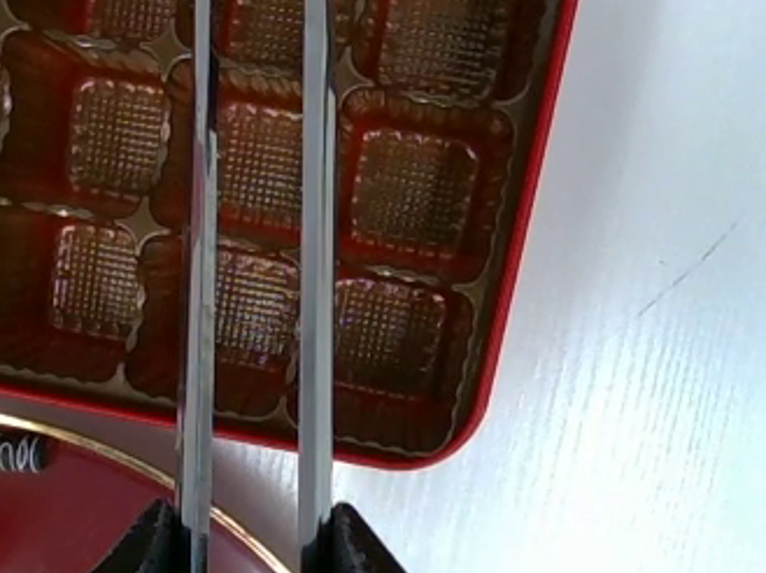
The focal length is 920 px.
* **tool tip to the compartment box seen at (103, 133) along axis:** 0.15 metres.
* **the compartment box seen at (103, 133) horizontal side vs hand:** Left.
